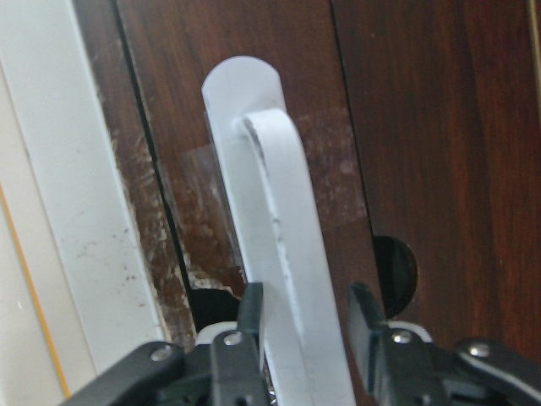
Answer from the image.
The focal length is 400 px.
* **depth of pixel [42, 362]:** 14.6 cm
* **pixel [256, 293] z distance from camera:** 13.9 cm
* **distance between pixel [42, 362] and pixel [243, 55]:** 13.7 cm
